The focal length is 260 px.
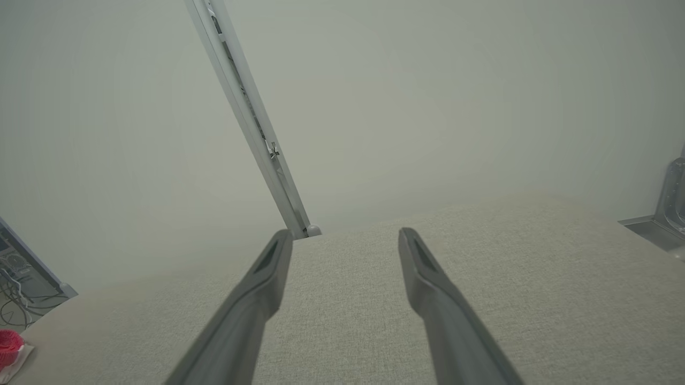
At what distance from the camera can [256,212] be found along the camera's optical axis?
0.768 m

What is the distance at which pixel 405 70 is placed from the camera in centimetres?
56.6

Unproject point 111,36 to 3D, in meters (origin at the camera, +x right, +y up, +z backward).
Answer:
(-0.517, 0.400, -0.564)

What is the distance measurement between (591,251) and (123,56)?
926 mm

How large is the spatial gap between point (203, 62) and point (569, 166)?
2.927ft

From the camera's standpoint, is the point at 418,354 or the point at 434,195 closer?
the point at 418,354

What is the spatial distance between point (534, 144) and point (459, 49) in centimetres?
28.5

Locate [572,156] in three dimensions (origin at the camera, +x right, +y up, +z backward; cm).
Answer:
(55.1, 13.8, -61.1)

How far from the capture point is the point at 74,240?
0.866 meters

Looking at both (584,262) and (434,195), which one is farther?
(434,195)

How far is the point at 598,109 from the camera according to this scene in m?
0.556

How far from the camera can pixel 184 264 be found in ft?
2.886

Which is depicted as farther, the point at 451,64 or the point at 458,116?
the point at 458,116

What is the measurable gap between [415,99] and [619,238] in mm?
445

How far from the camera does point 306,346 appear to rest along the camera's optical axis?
0.872 ft

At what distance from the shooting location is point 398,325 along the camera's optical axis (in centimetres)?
25.9

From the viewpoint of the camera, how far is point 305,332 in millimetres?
281
